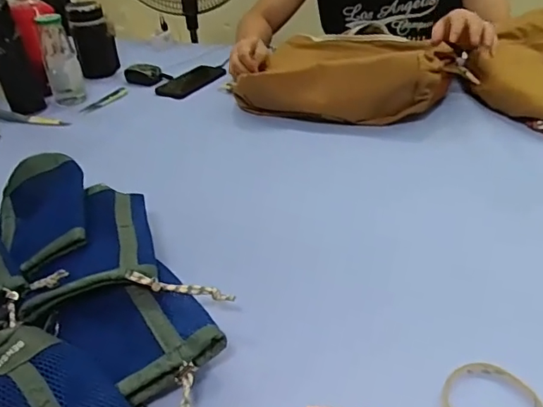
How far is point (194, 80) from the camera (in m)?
1.08
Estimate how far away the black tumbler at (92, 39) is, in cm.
109.1
